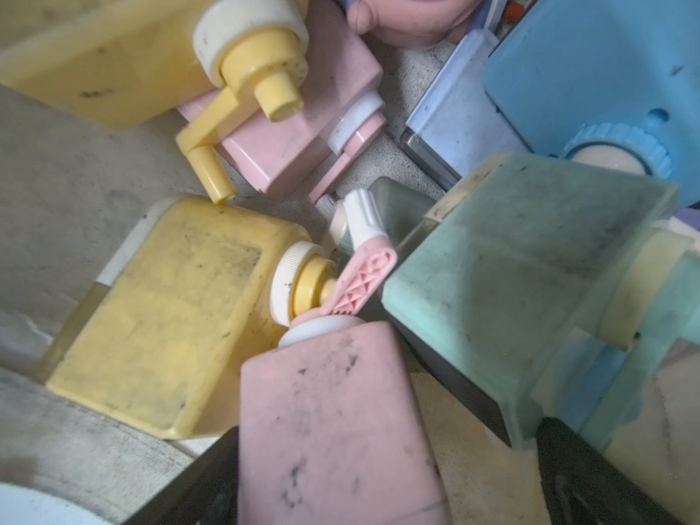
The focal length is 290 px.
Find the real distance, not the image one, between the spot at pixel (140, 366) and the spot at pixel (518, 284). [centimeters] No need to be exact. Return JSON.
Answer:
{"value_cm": 11}
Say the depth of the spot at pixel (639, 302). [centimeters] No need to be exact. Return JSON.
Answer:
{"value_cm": 7}
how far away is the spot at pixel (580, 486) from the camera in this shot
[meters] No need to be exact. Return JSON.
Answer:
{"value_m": 0.07}
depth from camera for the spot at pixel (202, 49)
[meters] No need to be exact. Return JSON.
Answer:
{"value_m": 0.08}
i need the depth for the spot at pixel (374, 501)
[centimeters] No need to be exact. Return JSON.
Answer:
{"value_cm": 7}
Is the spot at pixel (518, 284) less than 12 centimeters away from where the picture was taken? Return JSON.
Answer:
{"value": true}
